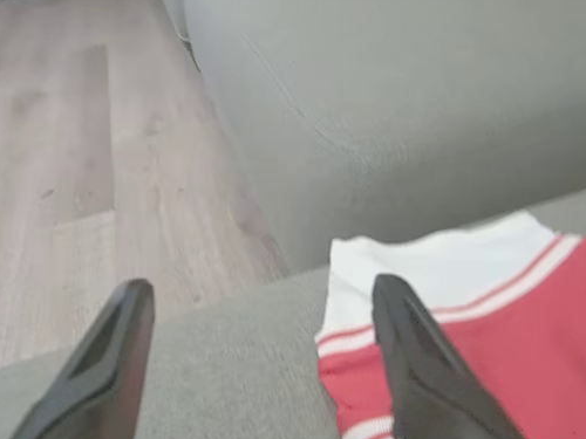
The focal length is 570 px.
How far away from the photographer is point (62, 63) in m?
1.992

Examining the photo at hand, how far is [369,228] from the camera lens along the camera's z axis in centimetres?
55.1

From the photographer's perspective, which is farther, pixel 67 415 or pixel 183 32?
pixel 183 32

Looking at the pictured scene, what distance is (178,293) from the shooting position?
2.994ft

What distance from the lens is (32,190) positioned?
1.266m

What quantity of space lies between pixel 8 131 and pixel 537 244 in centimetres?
156.5

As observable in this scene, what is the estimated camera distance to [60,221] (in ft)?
3.736

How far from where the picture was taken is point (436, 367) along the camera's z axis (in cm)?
8.1

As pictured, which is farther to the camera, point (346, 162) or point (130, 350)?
point (346, 162)

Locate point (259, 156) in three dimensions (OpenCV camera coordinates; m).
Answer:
(-0.044, -0.082, 0.751)

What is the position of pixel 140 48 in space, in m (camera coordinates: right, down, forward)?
(-0.540, -0.602, 2.012)

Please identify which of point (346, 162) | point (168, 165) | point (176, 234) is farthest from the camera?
point (168, 165)

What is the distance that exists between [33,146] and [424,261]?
1.356 meters

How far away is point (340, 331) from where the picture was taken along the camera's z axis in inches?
11.34

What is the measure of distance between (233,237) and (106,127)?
669mm

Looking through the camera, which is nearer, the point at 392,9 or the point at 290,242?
the point at 290,242

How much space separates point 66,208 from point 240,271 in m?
0.466

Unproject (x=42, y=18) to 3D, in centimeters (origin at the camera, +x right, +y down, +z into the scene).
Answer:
(-117.3, -94.7, 264.6)

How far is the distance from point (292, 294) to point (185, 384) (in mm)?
90

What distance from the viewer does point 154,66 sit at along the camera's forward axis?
1823 mm

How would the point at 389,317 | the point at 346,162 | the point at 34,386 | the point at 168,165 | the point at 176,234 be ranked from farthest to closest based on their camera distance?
the point at 168,165 > the point at 176,234 > the point at 346,162 > the point at 34,386 > the point at 389,317

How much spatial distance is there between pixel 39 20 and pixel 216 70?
2012mm

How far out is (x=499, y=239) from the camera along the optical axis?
1.158 ft
